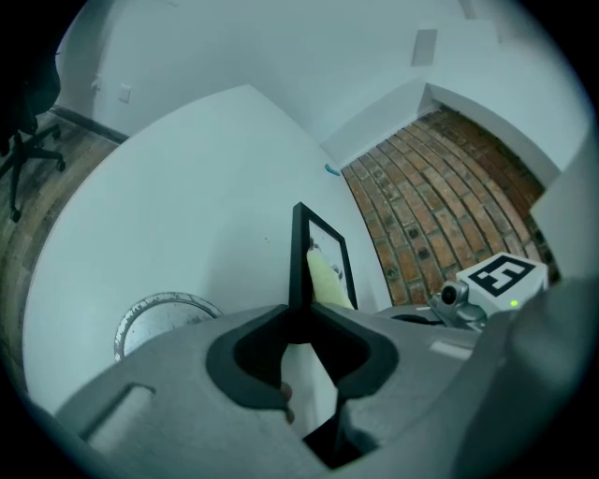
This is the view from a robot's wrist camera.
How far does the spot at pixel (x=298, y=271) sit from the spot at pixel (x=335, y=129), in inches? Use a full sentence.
The Euclidean distance from the spot at pixel (x=335, y=129) to the spot at pixel (x=298, y=271) measures 29.0 in.
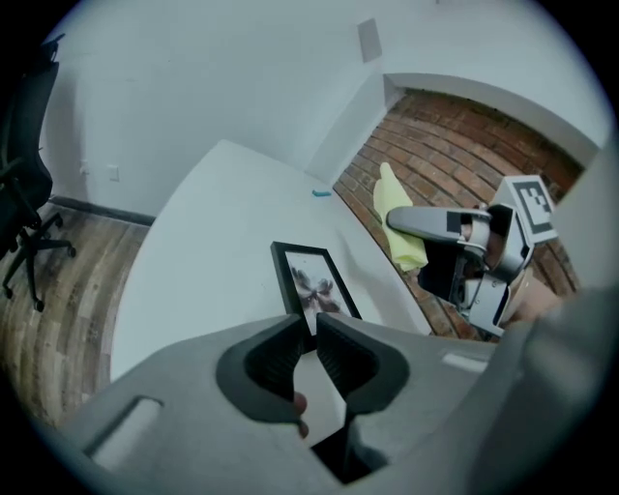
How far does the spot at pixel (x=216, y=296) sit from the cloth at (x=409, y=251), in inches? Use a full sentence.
The Euclidean distance from the cloth at (x=409, y=251) to the spot at pixel (x=216, y=296) measures 7.9 in.
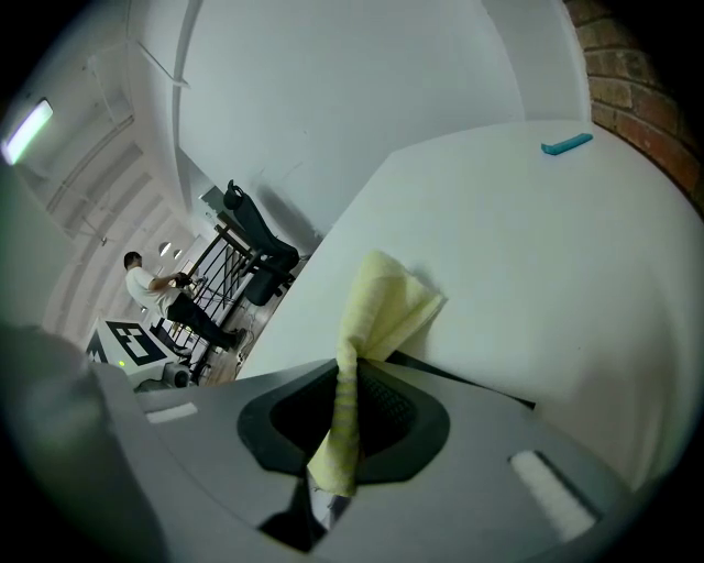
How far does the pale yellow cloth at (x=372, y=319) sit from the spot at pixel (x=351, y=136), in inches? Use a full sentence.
The Euclidean distance from the spot at pixel (x=351, y=136) to the pale yellow cloth at (x=372, y=319) measures 32.2 in.
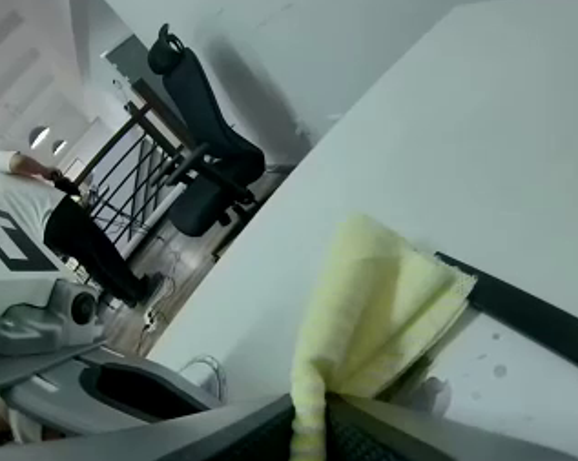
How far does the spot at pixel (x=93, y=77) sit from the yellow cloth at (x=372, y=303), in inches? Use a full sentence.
The Euclidean distance from the yellow cloth at (x=372, y=303) to the spot at pixel (x=93, y=77) measures 196.7 in.
